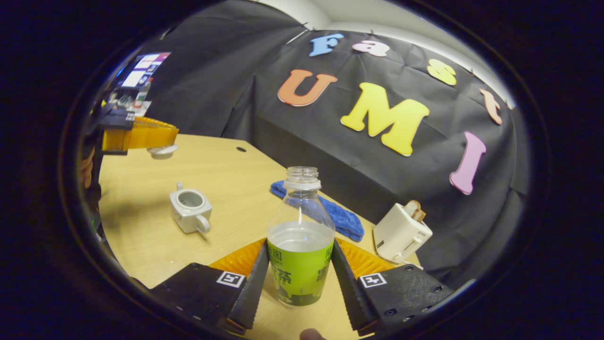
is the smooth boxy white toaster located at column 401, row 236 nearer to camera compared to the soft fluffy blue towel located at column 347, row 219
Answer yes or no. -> yes
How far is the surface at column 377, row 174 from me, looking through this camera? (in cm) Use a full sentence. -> The camera is separated from the surface at column 377, row 174 by 58.0 cm.
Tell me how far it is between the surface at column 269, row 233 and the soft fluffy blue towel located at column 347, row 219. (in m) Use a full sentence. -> The surface at column 269, row 233 and the soft fluffy blue towel located at column 347, row 219 are 0.416 m apart.
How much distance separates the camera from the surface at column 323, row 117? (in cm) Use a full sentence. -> The estimated depth of the surface at column 323, row 117 from the camera is 68.8 cm.
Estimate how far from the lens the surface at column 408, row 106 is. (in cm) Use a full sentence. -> The camera sees the surface at column 408, row 106 at a depth of 51.3 cm.
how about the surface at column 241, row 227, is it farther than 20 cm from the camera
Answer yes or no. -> yes
